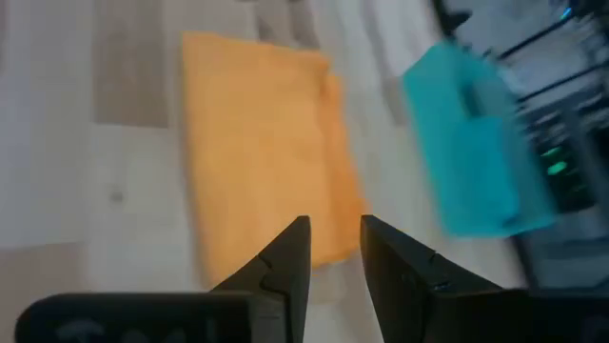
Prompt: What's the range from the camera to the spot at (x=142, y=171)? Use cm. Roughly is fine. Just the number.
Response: 20

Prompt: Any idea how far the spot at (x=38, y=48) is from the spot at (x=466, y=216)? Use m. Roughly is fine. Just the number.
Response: 0.41

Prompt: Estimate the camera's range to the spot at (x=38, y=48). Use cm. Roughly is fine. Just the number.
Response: 19

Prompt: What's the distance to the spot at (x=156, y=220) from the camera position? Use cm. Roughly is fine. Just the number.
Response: 20

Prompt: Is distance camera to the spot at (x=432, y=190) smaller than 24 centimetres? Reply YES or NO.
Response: NO.

